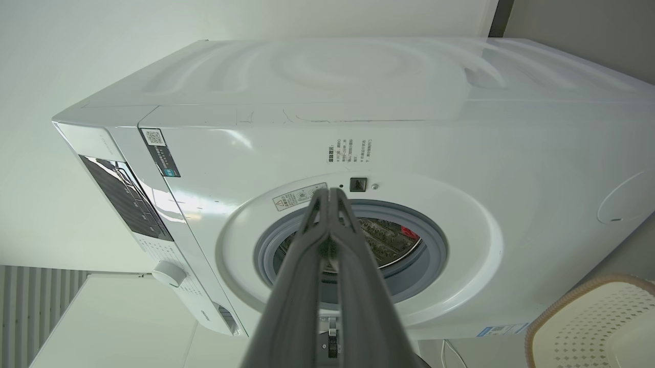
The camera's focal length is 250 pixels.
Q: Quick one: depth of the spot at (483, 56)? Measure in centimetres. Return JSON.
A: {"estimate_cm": 48.6}
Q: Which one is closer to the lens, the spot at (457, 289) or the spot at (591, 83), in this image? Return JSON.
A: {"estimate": "spot at (591, 83)"}
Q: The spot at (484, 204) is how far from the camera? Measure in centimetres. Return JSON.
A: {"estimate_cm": 33.1}
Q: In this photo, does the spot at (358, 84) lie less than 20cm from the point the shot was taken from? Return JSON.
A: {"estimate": false}
